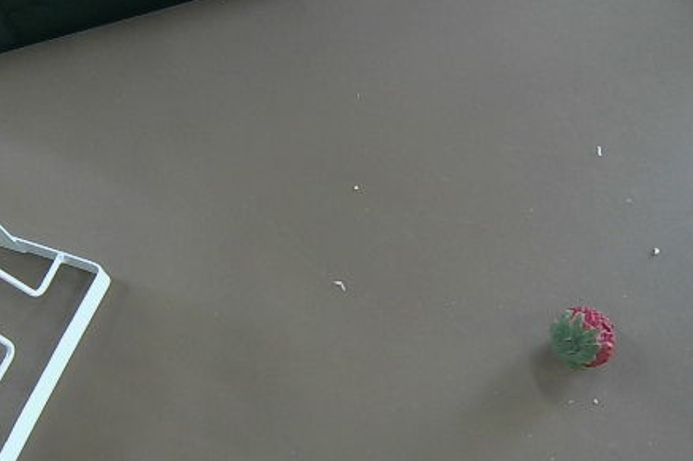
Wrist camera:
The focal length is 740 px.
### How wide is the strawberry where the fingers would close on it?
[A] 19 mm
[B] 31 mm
[B]

